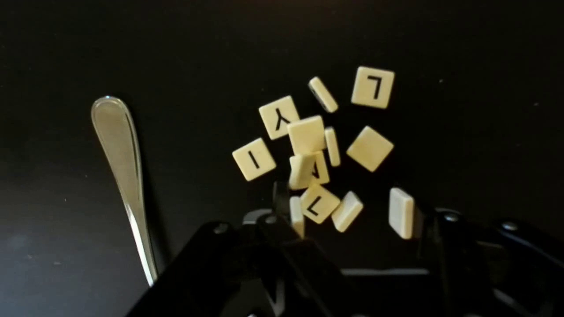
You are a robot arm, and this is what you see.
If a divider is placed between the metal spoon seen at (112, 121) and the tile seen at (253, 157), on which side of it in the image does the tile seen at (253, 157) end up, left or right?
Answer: right
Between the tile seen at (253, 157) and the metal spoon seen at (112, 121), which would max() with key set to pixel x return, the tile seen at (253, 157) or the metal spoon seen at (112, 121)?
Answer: the tile
